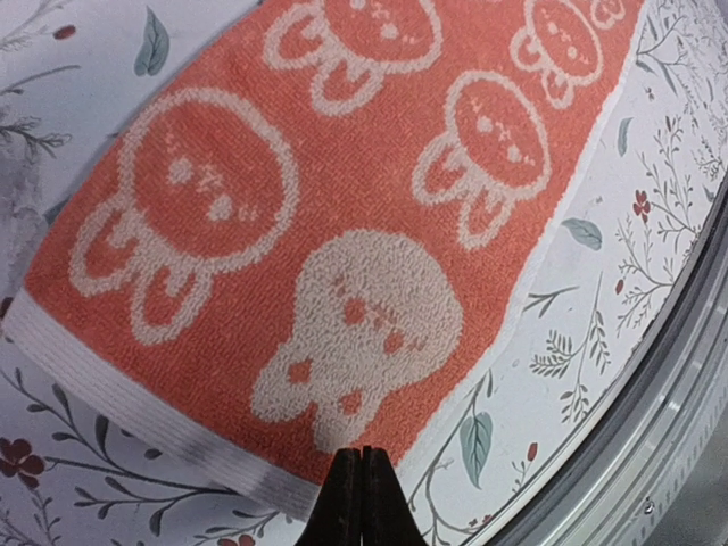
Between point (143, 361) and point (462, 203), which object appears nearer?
point (143, 361)

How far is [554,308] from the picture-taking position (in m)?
0.14

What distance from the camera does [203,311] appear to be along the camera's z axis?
96mm

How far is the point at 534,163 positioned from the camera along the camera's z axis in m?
0.13

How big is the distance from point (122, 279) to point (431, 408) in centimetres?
10.2

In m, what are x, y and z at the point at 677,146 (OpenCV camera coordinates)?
(0.208, -0.080, 0.187)

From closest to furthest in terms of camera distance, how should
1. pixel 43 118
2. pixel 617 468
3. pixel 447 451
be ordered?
1. pixel 43 118
2. pixel 447 451
3. pixel 617 468

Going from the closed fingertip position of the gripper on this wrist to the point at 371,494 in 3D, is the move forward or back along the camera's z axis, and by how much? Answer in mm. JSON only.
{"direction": "back", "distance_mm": 23}

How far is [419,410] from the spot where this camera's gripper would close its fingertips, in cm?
3.2

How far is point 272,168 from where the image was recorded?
0.333 ft

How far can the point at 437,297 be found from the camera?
0.391 feet

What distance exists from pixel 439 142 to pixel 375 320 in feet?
0.20

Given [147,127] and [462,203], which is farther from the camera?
[462,203]

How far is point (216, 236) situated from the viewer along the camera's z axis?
0.318ft

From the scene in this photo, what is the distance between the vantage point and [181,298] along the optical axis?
94mm

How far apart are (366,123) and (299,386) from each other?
0.260 ft

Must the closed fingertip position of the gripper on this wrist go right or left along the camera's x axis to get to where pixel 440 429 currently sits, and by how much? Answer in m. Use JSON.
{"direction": "right", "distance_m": 0.027}

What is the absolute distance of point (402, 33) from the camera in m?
0.12

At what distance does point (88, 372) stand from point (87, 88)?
0.08 metres

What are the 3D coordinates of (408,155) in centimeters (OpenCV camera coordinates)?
(1.5, -3.4, 11.5)

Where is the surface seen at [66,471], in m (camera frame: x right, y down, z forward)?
(-0.090, 0.063, 0.084)

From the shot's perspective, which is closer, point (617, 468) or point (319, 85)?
point (319, 85)

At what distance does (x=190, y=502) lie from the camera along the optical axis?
97 mm

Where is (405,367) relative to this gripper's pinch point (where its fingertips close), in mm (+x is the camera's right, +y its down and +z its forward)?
(13, -21, 22)

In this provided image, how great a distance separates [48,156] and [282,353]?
9.1 centimetres

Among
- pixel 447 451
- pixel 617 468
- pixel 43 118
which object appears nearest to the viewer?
pixel 43 118

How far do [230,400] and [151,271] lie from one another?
41mm
